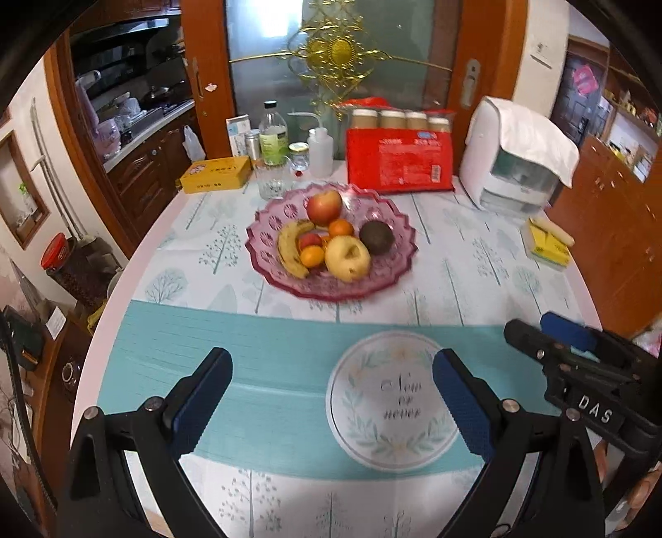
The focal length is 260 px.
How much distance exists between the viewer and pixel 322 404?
307 mm

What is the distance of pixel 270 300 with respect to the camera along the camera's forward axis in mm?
402

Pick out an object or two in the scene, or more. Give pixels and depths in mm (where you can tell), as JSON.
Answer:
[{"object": "banana", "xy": [289, 247], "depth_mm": 399}, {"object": "yellow sponge pack", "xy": [548, 244]}, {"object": "red apple", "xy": [323, 205], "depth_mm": 429}, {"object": "dark avocado", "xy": [375, 237], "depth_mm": 394}, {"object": "yellow apple", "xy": [346, 258], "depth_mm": 373}, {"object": "teal placemat", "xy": [269, 372], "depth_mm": 332}]

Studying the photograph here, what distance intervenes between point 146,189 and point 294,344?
1492 mm

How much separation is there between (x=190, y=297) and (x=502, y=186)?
711mm

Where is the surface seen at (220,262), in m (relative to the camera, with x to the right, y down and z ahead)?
(-0.205, -0.035, 0.449)

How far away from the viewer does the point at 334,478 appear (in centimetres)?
24.7

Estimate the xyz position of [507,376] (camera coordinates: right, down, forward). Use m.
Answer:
(0.290, 0.157, 0.318)

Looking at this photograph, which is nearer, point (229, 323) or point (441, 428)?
point (441, 428)

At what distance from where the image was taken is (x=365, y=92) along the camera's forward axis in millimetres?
543

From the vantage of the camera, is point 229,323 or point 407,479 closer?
point 407,479

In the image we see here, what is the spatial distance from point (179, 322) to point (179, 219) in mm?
292

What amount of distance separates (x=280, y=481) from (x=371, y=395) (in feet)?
0.560

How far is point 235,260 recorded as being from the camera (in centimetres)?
45.2

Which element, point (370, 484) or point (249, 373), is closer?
point (370, 484)

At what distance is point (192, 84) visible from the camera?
0.502 m

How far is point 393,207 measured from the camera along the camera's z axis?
1.461 ft

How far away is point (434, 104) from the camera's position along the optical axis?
549 millimetres
